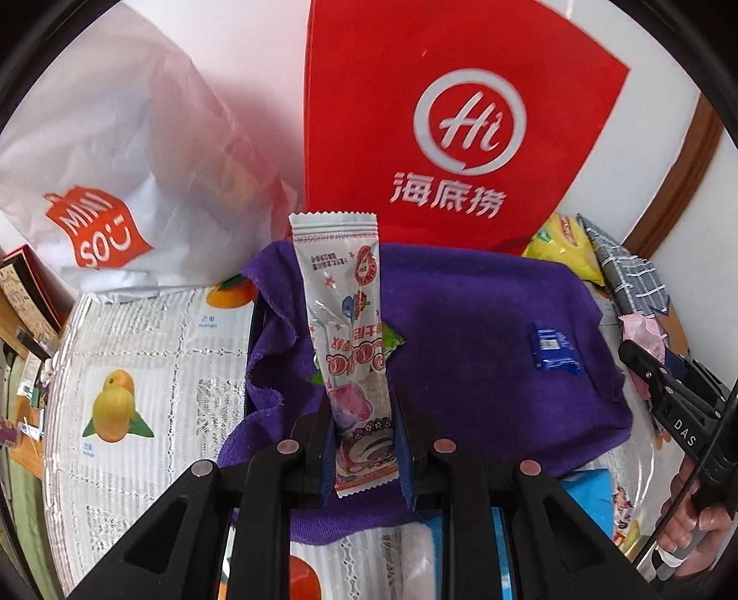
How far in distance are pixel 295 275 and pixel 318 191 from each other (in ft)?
0.244

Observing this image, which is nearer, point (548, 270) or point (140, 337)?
point (140, 337)

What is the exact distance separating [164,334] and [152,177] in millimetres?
139

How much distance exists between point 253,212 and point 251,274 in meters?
0.054

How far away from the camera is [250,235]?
0.699 feet

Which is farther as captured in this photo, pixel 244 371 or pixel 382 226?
pixel 382 226

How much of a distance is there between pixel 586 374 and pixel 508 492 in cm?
24.7

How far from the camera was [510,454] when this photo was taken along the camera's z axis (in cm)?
18.4

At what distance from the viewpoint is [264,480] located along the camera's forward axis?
6.3 cm

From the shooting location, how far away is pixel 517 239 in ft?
0.788

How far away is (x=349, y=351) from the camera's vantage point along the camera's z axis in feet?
0.309

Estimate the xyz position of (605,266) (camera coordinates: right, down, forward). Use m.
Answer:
(0.342, -0.077, 0.289)

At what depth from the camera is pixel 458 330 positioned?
23.9 cm

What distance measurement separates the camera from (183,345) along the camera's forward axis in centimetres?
20.0

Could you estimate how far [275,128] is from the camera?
234mm

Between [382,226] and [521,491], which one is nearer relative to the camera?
[521,491]

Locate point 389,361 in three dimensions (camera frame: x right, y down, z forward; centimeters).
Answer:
(1.9, 3.1, 21.7)

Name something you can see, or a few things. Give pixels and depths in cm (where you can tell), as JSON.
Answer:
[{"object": "white plastic bag", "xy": [106, 185]}, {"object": "long white snack stick pack", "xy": [344, 319], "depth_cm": 9.1}, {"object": "purple cloth", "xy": [471, 331], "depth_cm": 24.0}, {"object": "red paper bag", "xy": [441, 120], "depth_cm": 14.9}, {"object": "small blue packet", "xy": [550, 345], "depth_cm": 22.5}]
